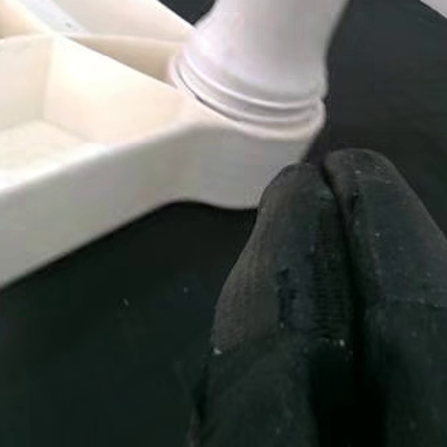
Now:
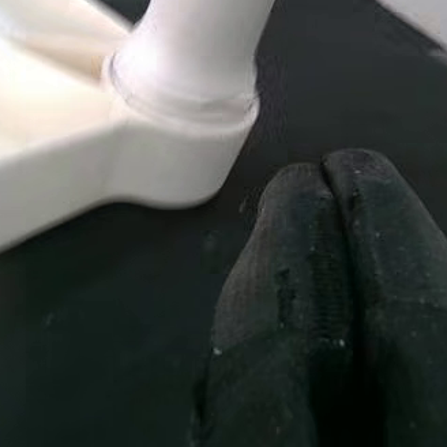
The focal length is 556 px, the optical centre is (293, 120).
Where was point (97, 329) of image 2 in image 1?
[165, 331]
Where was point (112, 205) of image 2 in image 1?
[178, 205]
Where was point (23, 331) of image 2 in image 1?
[95, 331]
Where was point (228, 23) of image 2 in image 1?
[298, 27]
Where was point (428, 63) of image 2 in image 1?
out of view
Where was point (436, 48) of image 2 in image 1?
out of view
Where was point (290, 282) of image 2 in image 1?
on the gripper
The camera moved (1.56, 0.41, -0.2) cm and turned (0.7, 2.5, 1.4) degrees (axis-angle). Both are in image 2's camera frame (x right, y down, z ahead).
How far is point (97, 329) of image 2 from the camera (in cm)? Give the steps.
In image 1: (165, 331)
Lens distortion: small
Corrected for the turn = (165, 331) rotated by (-0.7, -2.5, -1.4) degrees = (144, 345)
Shift in x = 144 - 97 = 47 px
Pixels from centre = 144 - 293 = -149 px
Depth = (focal length * move right - pixels from centre * move ahead) / shift = (556 * 1.56 - (-149) * (-0.2)) / 47 = (867.36 - 29.8) / 47 = 837.56 / 47 = 17.8 cm
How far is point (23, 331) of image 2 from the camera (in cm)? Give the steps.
In image 1: (95, 331)
Lens distortion: small
Corrected for the turn = (95, 331) rotated by (-0.7, -2.5, -1.4) degrees = (72, 348)
Shift in x = 72 - 23 = 49 px
Pixels from centre = 72 - 293 = -221 px
Depth = (focal length * move right - pixels from centre * move ahead) / shift = (556 * 1.56 - (-221) * (-0.2)) / 49 = (867.36 - 44.2) / 49 = 823.16 / 49 = 16.8 cm
